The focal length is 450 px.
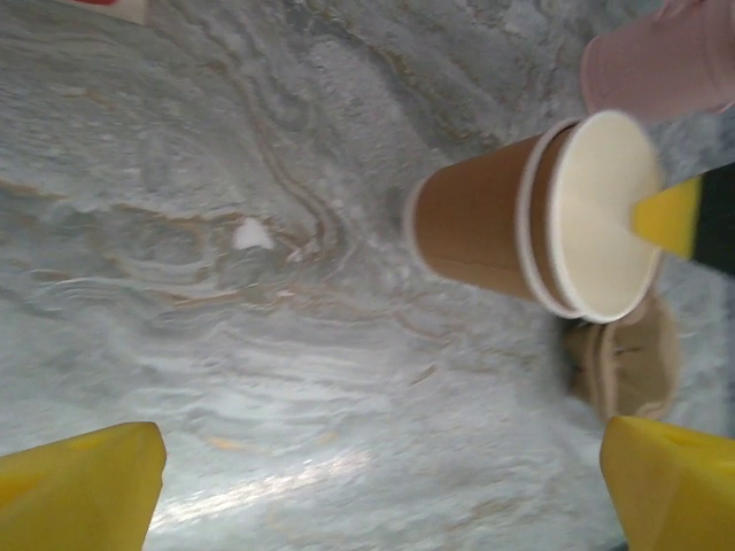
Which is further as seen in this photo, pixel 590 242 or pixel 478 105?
pixel 478 105

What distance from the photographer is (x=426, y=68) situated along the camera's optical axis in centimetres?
31.2

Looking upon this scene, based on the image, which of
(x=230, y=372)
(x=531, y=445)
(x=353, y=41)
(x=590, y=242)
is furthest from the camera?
(x=531, y=445)

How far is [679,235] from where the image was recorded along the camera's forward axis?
189mm

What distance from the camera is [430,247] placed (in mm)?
246

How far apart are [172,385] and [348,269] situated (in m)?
0.117

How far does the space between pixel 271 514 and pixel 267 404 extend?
0.063 metres

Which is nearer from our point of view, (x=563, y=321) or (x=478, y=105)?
(x=478, y=105)

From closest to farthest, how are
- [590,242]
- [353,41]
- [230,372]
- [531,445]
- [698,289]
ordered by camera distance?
[590,242] < [230,372] < [353,41] < [531,445] < [698,289]

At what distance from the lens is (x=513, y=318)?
0.356 meters

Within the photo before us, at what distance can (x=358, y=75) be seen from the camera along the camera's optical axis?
0.931 feet

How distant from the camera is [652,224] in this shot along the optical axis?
0.198 m

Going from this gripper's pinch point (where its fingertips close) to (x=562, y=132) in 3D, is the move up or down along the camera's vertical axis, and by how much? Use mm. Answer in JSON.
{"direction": "up", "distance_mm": 93}

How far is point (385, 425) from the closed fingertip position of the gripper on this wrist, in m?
0.210

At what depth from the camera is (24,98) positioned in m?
0.196

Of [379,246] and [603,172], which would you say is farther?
[379,246]

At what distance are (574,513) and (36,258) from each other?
443 millimetres

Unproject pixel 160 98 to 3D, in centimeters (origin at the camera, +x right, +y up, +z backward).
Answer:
(-10.7, 8.9, -22.4)

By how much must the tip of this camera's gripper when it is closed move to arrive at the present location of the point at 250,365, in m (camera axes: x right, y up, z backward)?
(-0.069, -0.014, -0.155)

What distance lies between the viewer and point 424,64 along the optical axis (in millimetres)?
311

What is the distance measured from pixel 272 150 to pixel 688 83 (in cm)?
32.0

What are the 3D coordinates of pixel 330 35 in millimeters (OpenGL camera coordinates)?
(-26, 147, -273)

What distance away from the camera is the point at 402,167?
0.987ft

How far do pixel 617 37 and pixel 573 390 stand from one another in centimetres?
30.5

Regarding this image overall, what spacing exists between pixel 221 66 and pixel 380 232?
0.432ft

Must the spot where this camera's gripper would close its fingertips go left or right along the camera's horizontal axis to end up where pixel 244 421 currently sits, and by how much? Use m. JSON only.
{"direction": "left", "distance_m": 0.072}

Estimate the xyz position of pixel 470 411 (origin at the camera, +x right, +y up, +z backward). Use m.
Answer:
(0.072, -0.100, -0.332)
